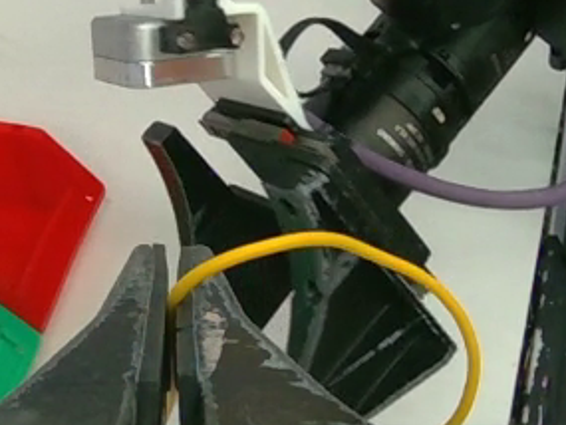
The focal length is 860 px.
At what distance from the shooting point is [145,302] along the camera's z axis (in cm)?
11.0

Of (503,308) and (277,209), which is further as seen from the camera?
(503,308)

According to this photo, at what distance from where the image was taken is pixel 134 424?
7.4 cm

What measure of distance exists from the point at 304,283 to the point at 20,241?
1.160 ft

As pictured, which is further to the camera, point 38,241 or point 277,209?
point 38,241

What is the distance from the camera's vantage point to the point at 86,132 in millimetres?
662

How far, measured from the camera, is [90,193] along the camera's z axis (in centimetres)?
58.7

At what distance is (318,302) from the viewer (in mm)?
301

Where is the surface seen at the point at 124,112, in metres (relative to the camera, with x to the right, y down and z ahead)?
(-0.129, -0.081, 0.675)

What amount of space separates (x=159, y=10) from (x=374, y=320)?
5.19 inches

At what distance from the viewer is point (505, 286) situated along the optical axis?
0.601m

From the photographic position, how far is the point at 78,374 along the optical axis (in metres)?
0.087

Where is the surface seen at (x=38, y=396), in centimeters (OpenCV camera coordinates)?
(-2.3, 1.7, 8.1)

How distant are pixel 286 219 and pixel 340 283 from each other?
2.9 cm

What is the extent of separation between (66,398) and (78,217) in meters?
0.508

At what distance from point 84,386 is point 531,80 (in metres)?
0.678

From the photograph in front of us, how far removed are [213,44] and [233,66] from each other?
0.015m

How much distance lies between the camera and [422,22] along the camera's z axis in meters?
0.322

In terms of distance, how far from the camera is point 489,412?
1.800 ft

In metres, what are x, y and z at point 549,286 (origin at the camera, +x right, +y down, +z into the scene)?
(0.175, 0.049, 0.602)
